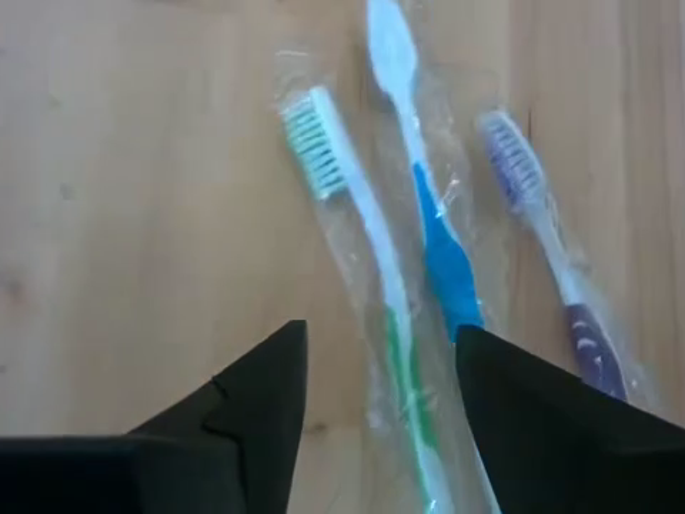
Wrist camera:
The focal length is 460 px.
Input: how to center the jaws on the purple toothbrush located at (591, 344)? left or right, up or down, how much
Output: right 2.7 in, down 0.7 in
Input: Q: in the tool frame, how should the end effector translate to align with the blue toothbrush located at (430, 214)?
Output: right 0.6 in, up 0.8 in
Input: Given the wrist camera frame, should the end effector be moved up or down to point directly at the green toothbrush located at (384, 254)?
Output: up
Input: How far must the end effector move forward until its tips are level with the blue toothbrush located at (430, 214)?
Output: 1.5 in
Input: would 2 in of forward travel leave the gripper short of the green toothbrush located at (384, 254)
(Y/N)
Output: N
